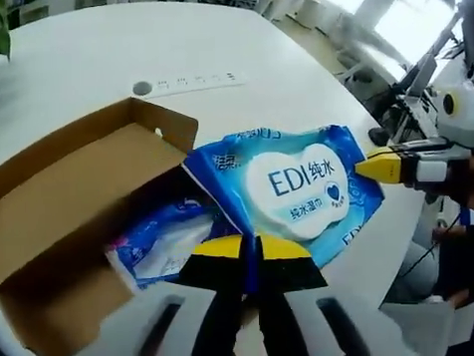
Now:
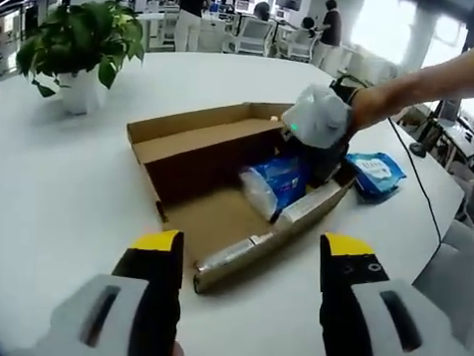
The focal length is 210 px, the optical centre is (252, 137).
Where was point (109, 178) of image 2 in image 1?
out of view
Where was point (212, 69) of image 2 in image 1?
[115, 29]
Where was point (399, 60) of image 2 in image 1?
[355, 11]
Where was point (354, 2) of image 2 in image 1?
out of view
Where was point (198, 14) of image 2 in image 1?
out of view
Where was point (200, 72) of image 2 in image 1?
[97, 36]
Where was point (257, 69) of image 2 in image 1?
[176, 21]
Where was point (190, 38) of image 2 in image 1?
out of view
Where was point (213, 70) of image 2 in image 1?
[115, 30]
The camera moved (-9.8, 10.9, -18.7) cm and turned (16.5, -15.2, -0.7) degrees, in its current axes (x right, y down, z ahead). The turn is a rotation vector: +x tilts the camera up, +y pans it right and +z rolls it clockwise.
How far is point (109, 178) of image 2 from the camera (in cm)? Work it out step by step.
Match in image 1: out of view, so can't triangulate
Estimated depth ≈ 29.8 cm
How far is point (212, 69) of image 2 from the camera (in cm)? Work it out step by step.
Match in image 1: (115, 29)
Lens distortion: too large to triangulate
Estimated depth ≈ 81.4 cm
